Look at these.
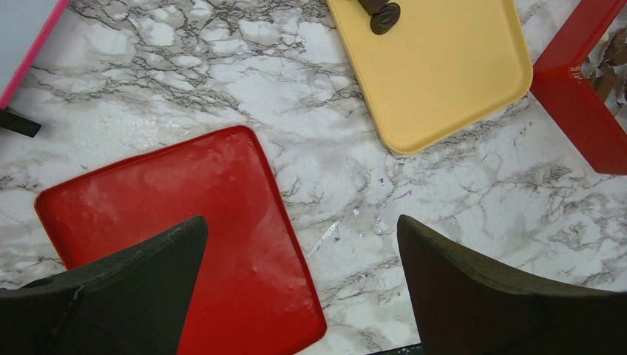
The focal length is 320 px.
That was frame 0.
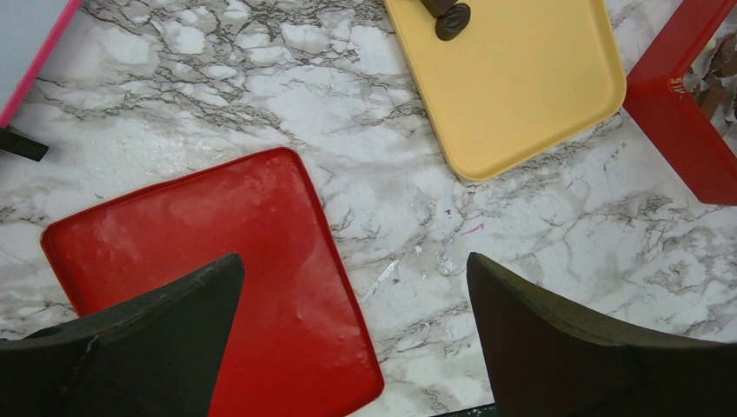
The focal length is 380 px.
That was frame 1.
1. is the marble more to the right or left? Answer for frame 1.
left
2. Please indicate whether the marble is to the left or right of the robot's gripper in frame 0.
left
